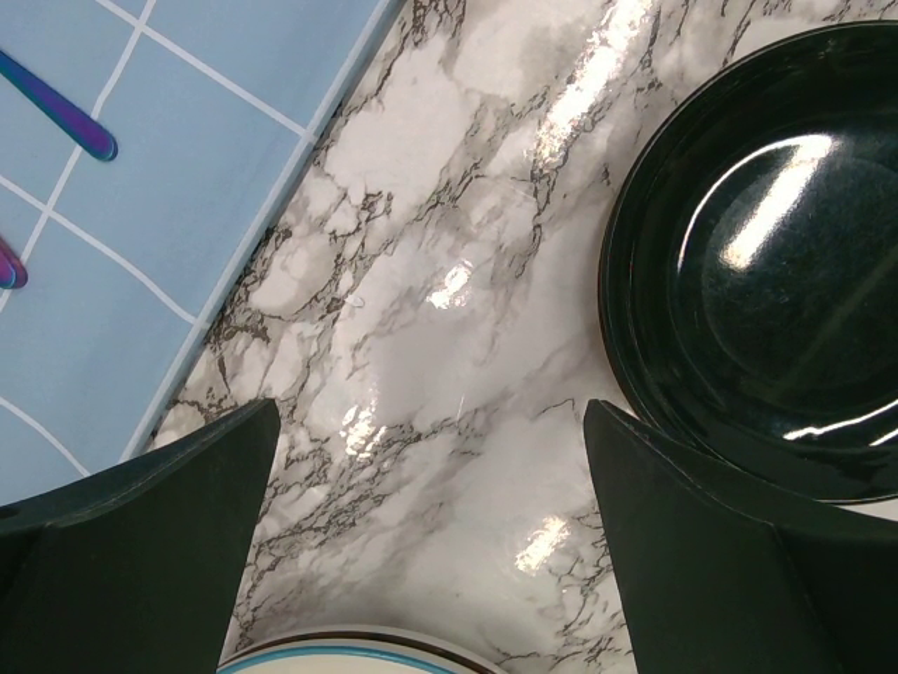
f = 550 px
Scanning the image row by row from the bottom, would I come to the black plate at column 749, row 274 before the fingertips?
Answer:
No.
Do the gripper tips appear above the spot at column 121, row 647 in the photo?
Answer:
Yes.
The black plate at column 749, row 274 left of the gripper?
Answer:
No
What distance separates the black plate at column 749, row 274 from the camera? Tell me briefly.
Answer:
Approximately 189 millimeters.
